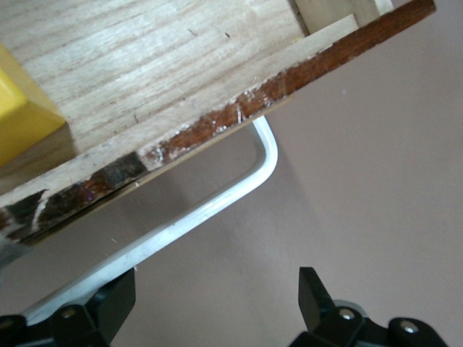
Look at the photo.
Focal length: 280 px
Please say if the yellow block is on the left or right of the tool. Hmm, left.
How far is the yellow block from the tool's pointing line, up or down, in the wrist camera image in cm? Just 8.9 cm up.
